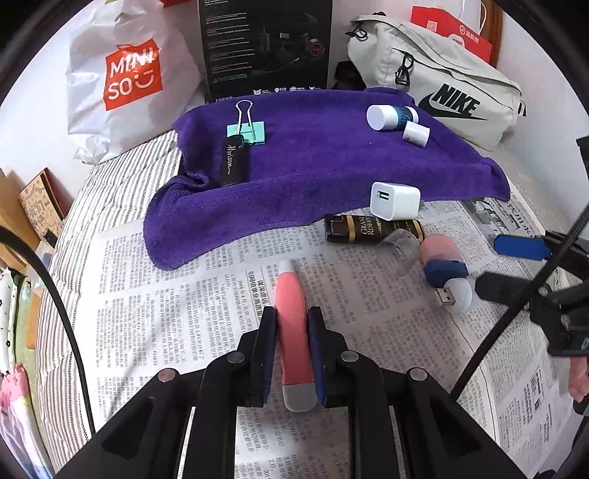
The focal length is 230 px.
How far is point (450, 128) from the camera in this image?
0.286 meters

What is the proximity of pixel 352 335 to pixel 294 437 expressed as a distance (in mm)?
66

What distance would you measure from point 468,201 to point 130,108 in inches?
17.14

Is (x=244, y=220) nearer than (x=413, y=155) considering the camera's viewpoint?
Yes

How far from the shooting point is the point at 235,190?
135mm

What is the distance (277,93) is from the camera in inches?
9.87

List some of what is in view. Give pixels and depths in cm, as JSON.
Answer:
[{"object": "small white cylinder", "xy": [415, 135], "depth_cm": 22.2}, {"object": "newspaper", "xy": [183, 313], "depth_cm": 12.8}, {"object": "purple towel", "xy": [313, 154], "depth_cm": 21.2}, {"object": "grey cap", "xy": [300, 398], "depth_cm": 9.5}, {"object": "dark labelled bottle", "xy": [371, 229], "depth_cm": 15.2}]

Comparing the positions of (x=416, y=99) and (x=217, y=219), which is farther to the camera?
(x=416, y=99)

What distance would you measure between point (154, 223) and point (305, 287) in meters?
0.109

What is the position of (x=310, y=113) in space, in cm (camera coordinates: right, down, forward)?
(2.7, -20.0, 27.1)

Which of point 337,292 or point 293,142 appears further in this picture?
point 293,142

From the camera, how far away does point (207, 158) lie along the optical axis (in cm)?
20.2

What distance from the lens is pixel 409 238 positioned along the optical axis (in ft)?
0.457

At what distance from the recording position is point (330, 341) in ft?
0.294

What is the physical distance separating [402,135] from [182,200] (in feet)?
0.930

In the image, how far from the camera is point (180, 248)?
14.1 centimetres

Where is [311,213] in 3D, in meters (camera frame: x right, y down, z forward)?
(0.015, -0.030, 0.158)

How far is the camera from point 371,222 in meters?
0.155
